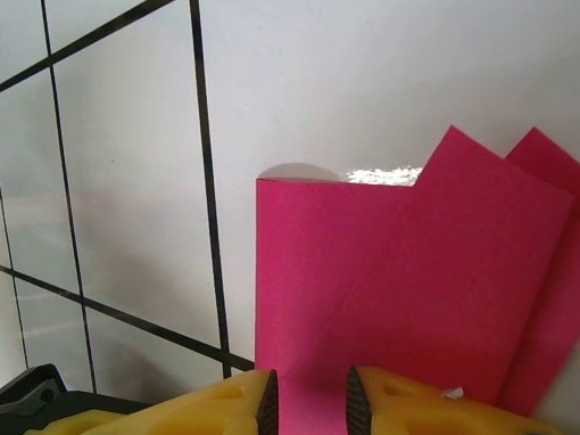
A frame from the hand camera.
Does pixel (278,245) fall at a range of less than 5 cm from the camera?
nope
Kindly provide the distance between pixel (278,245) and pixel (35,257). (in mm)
around 183 mm
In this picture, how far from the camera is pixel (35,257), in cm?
around 23.1 cm
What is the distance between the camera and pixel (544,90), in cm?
around 6.3 cm
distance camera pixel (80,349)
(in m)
around 0.206 m
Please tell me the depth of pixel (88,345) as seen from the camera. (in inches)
around 7.8 in
